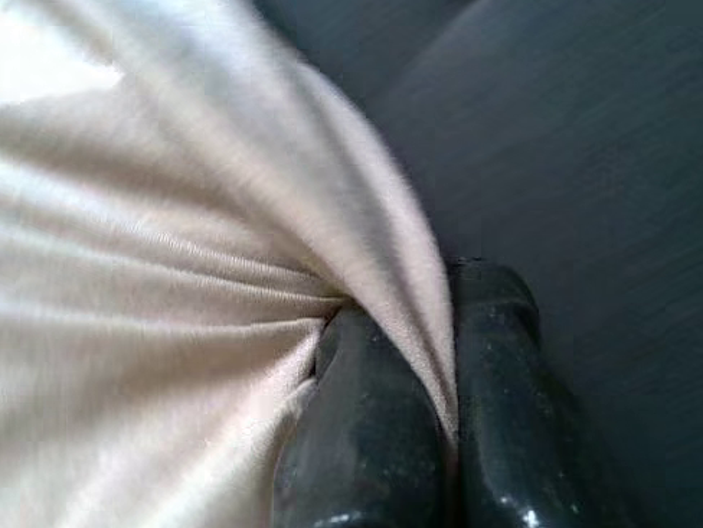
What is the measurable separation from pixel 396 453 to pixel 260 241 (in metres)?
0.04

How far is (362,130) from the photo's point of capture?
9.7 cm

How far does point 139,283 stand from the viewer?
0.314 feet

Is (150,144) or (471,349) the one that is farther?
(150,144)

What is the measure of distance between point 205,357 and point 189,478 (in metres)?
0.02

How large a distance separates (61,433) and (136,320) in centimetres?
2.1

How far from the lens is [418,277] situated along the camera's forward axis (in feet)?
0.24

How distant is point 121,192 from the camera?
0.10 meters

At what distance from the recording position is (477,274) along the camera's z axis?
7.6 cm

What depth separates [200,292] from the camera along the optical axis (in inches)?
3.66

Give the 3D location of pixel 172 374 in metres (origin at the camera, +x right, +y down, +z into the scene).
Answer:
(-0.028, 0.018, 0.093)

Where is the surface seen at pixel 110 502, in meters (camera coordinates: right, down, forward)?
(-0.036, 0.036, 0.087)

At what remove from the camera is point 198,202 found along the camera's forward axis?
9.4 centimetres

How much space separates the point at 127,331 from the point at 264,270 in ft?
0.08

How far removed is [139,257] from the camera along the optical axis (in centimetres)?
9.6

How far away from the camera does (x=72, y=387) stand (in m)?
0.10

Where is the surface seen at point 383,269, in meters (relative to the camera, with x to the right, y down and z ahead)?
(0.004, 0.001, 0.074)

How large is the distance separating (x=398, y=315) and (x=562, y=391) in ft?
0.07

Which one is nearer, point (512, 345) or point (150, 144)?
point (512, 345)

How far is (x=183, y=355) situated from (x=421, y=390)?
4.6cm

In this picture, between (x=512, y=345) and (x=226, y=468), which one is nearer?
(x=512, y=345)
